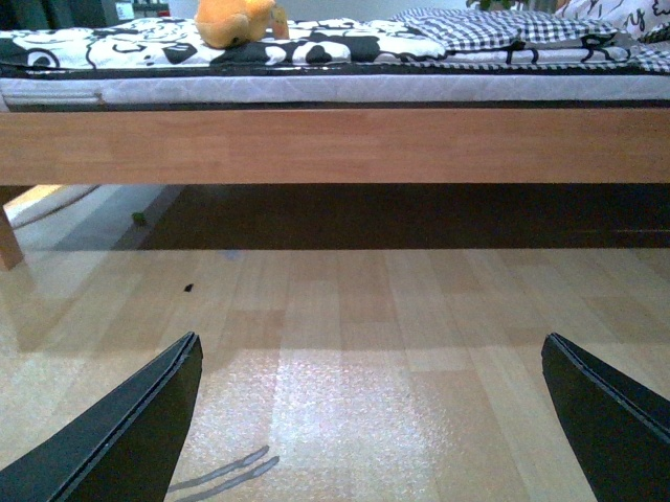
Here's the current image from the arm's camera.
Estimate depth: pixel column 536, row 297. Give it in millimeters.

1027 millimeters.

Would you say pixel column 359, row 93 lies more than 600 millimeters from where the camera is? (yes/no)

Yes.

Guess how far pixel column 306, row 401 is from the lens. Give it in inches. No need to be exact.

30 inches.

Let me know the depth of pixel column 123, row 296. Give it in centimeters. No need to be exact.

104 centimeters.

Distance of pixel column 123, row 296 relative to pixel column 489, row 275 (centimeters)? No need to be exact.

95 centimeters.

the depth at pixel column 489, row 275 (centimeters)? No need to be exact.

111 centimeters.

